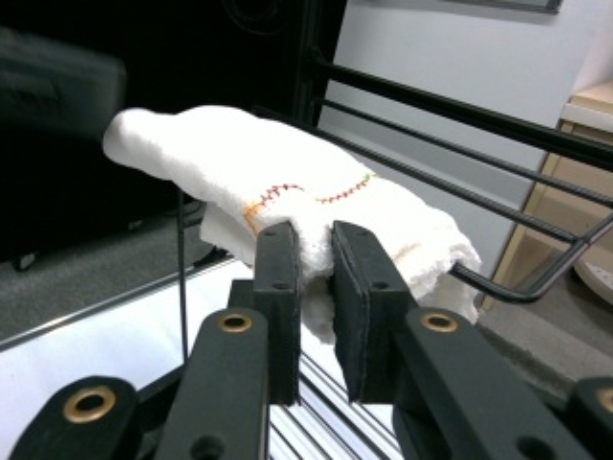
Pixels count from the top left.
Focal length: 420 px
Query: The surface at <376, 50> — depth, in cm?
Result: 143.7 centimeters.
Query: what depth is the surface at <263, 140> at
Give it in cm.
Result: 14.8 centimeters.
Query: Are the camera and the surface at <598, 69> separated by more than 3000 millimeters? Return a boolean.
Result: False
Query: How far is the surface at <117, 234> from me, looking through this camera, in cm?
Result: 161.9 centimeters.
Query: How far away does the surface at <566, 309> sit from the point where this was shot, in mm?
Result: 1548 millimeters.
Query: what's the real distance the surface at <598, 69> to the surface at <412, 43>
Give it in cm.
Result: 50.6 centimeters.
